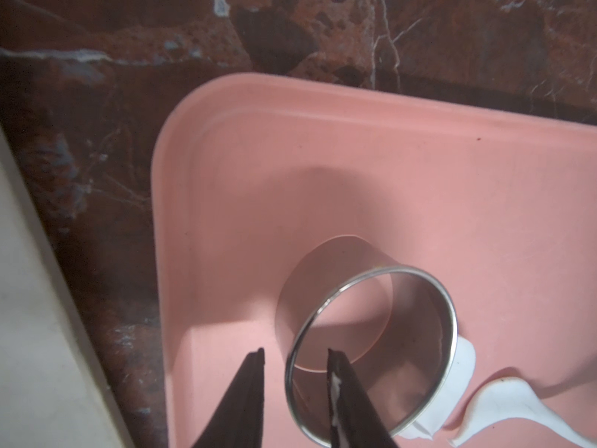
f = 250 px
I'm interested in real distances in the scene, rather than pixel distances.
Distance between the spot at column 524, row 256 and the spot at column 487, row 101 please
9.3 cm
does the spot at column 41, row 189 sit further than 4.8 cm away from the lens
yep
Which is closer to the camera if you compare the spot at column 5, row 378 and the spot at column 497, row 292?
the spot at column 5, row 378
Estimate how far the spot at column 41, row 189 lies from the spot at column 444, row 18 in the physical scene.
17.1 cm
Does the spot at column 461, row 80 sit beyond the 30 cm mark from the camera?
nope
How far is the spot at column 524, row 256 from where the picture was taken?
15.6 cm
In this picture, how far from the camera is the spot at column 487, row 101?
12.7 cm
